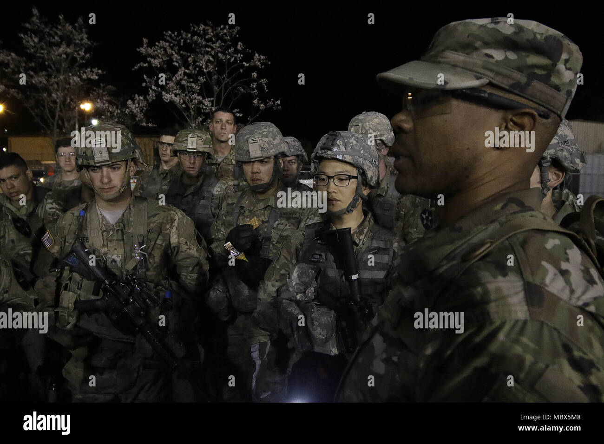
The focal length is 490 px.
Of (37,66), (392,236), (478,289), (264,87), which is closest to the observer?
(478,289)

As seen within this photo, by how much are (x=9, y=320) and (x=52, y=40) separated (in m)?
29.5

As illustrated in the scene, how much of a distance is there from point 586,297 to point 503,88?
547mm

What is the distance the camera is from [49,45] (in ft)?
97.6

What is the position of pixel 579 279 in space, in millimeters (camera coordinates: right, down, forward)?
(619, 128, 1097)

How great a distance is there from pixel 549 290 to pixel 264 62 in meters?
22.1

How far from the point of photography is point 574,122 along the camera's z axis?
1806cm

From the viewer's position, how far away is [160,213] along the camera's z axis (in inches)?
169

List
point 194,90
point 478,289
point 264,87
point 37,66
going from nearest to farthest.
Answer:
point 478,289 < point 264,87 < point 194,90 < point 37,66

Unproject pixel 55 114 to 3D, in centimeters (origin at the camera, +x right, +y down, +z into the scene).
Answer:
(-1588, -691, 3175)

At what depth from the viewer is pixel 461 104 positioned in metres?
1.30

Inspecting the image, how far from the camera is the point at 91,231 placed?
4109 millimetres

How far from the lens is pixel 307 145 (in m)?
18.7

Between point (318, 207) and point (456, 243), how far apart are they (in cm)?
278

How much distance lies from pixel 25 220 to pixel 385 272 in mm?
4913

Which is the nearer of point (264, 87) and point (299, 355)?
point (299, 355)

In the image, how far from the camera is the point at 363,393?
1.43 metres

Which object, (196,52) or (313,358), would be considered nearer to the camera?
(313,358)

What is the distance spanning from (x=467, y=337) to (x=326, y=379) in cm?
219

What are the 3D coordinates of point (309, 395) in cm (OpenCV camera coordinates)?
(4, 107, 303)

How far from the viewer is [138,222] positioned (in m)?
4.17

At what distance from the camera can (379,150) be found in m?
6.38
